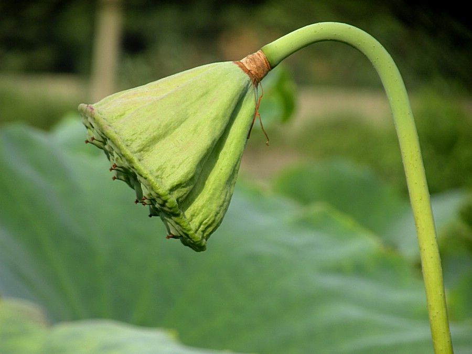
Operator: Looking at the picture, what's the actual width of the brown wrapping at stem base? Answer in cm. Digits only.
Robot: 1.3
Operator: Work out how far the thin brown filament at pixel (257, 113) is from the camera's viewpoint. Answer in cm. Digits only.
Robot: 41.9
Operator: Find the depth of the brown wrapping at stem base. Answer in cm. Digits only.
Robot: 42.0
Operator: Figure out the length of the thin brown filament at pixel (257, 113). Answer in cm. Digits only.
Robot: 3.1
